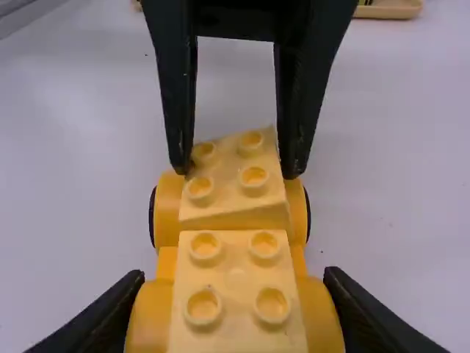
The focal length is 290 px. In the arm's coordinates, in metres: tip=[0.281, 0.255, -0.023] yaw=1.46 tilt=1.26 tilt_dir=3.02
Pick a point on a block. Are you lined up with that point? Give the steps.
Block: at (235, 285)
Going straight down, the gripper lands at: (238, 285)
Gap right in the picture: about -0.001 m
Gap up in the picture: about -0.010 m
Picture right, in the arm's axes = (cos(yaw), sin(yaw)) = (cos(1.46), sin(1.46)) = (0.111, 0.994)
Picture up, in the arm's axes = (-sin(yaw), cos(yaw)) = (-0.994, 0.111)
Move = gap right * picture right + gap up * picture up = -0.001 * (0.111, 0.994) + (-0.010) * (-0.994, 0.111) = (0.010, -0.002) m
Target = tip + move = (0.281, 0.255) + (0.010, -0.002) = (0.291, 0.253) m
Distance to move = sqrt(0.010^2 + (-0.002)^2) = 0.010 m
Lined up (within 0.02 m)? 0.010 < 0.02, so yes
